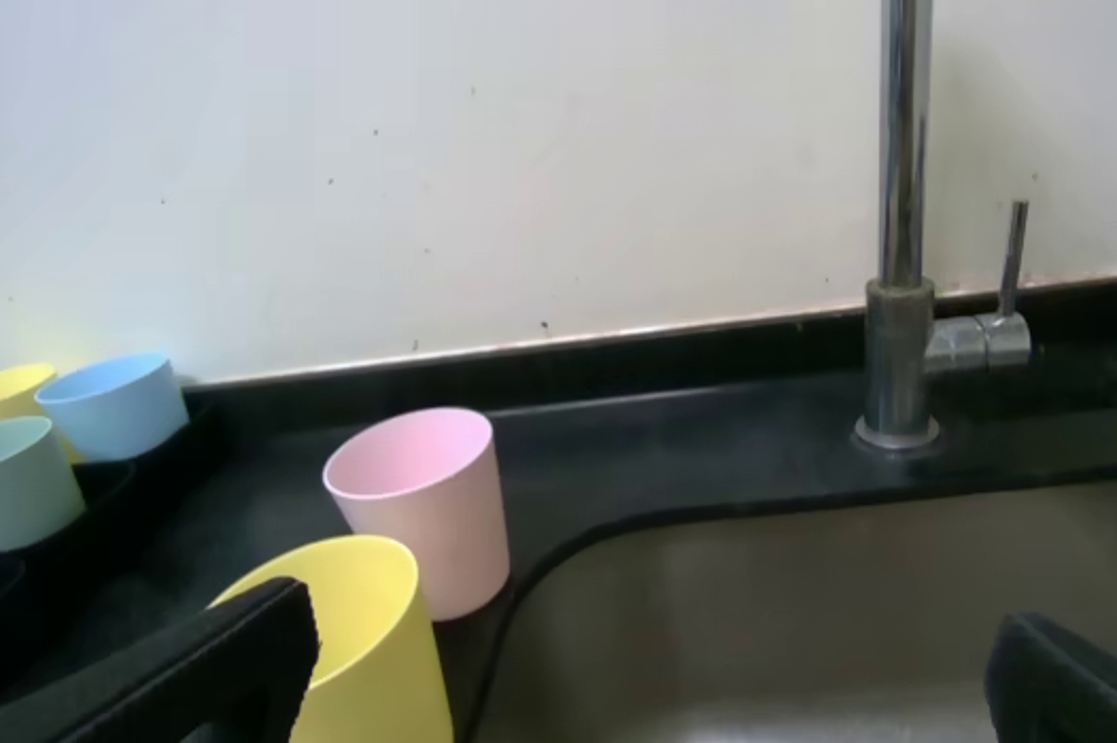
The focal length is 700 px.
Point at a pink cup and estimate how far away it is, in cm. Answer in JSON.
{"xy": [425, 491], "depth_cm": 29.4}
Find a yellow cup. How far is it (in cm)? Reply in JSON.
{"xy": [372, 710], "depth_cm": 21.3}
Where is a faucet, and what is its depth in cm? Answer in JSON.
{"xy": [920, 347], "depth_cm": 38.9}
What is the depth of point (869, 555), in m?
0.332
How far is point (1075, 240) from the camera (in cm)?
47.6
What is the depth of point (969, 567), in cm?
32.1
